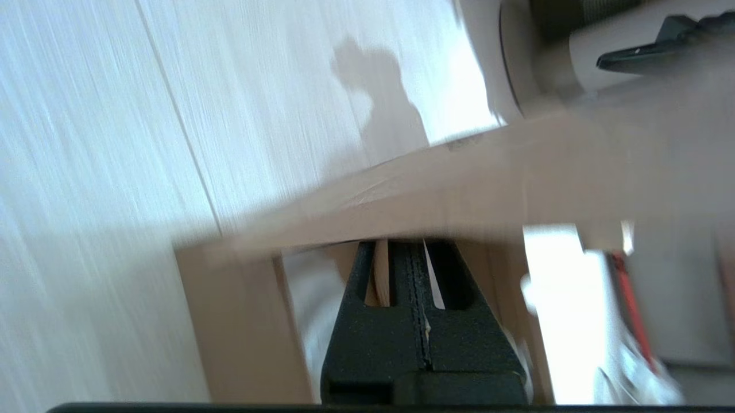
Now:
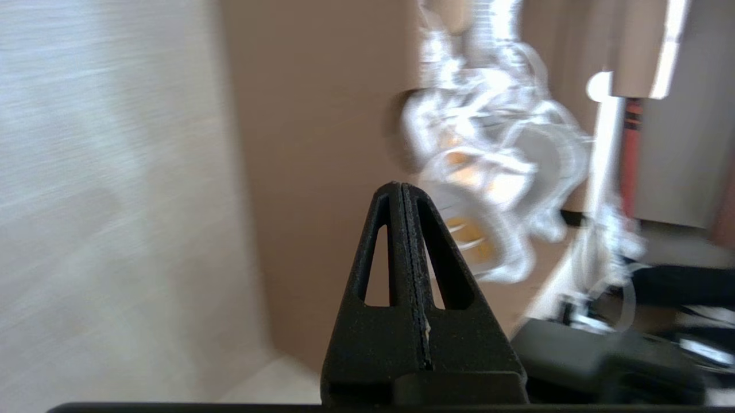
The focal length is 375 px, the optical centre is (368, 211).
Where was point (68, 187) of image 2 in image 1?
out of view
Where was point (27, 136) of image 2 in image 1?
out of view
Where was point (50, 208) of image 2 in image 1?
out of view
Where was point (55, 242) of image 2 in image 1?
out of view
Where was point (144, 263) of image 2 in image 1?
out of view
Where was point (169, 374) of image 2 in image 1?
out of view
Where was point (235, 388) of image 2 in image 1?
out of view
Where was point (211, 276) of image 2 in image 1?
out of view
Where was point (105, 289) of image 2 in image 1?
out of view
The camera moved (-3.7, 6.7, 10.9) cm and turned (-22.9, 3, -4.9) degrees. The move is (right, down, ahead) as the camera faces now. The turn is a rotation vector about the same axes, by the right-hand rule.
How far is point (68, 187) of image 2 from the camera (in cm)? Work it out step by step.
Match in image 1: out of view, so can't triangulate
Depth ≈ 18.0 cm
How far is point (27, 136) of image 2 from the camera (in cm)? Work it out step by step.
Match in image 1: out of view, so can't triangulate
Depth ≈ 16.7 cm
